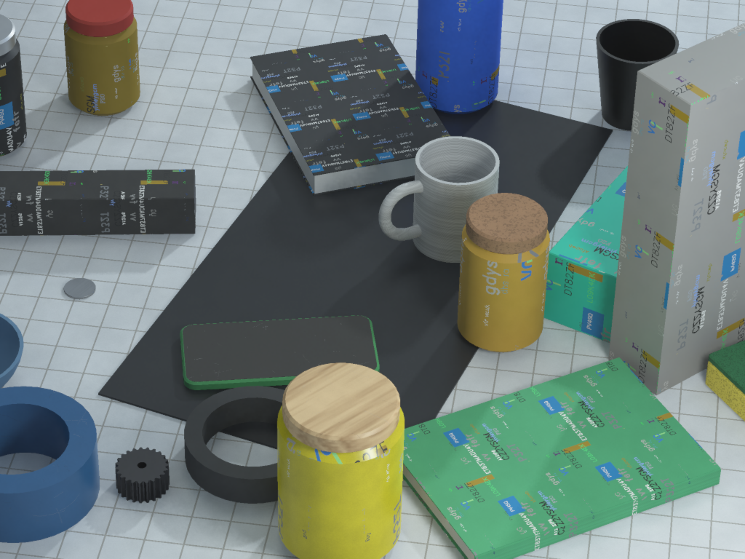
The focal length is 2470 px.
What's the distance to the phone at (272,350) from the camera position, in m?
1.9m

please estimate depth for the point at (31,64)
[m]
2.2m

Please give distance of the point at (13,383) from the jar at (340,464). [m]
0.3m

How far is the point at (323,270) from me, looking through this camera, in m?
2.0m

